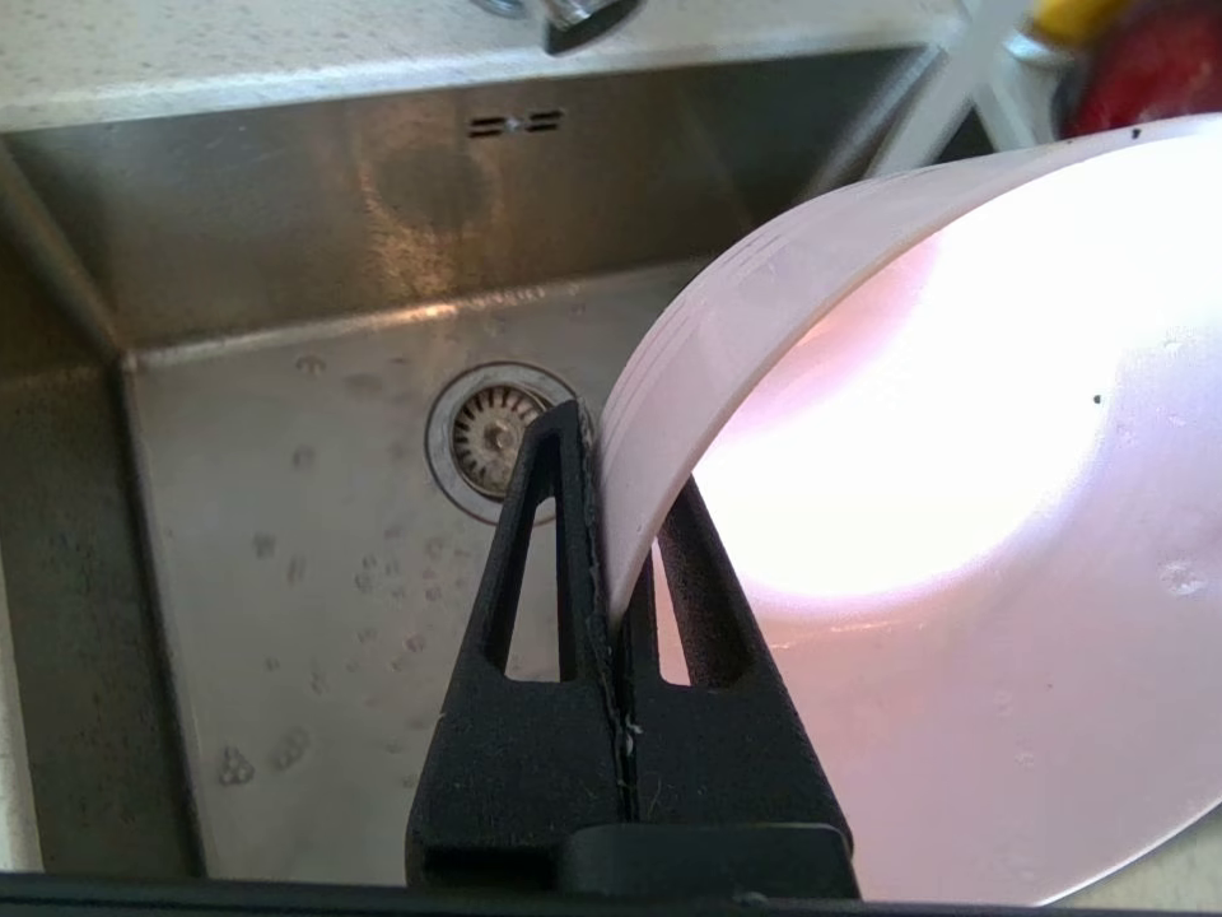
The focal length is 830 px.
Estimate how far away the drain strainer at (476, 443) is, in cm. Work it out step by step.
True size ≈ 10.8 cm
Endpoints: (446, 493), (525, 364)
Apparent size = sqrt((525 - 446)^2 + (493 - 364)^2) = 151 px
Distance from the camera = focal length * true size / apparent size = 830 * 10.8 / 151 = 59.4 cm
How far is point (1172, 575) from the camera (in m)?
0.171
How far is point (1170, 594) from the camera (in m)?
0.171
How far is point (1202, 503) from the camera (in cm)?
16.8
